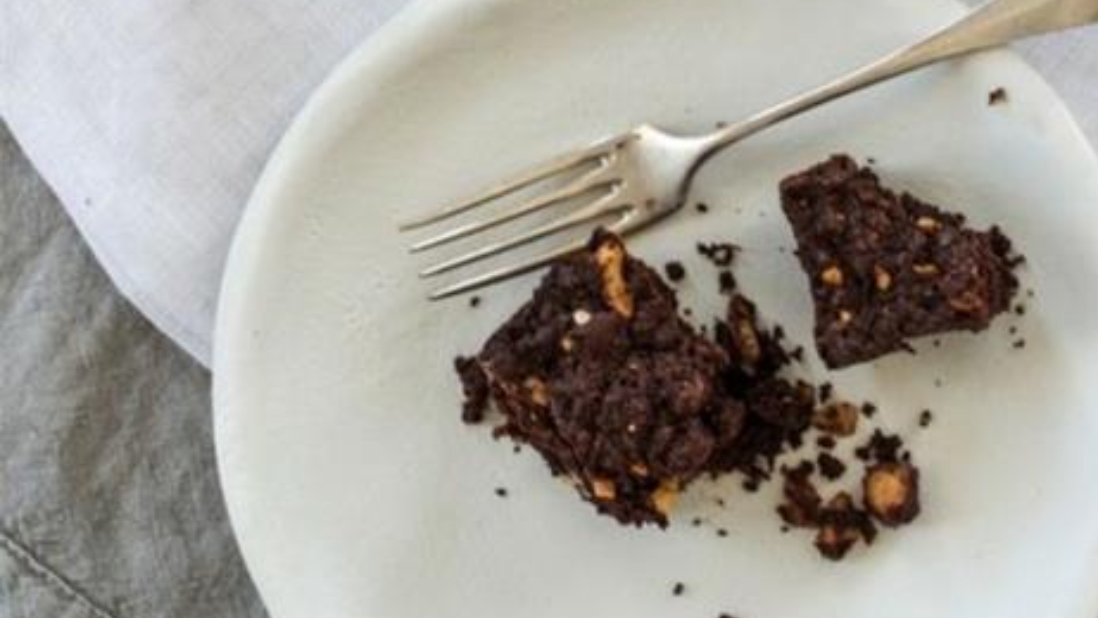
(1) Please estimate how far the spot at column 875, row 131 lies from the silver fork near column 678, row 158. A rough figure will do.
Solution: 42 millimetres
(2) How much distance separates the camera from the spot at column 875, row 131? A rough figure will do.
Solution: 685 millimetres
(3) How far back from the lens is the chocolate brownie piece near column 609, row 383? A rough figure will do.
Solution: 667 millimetres
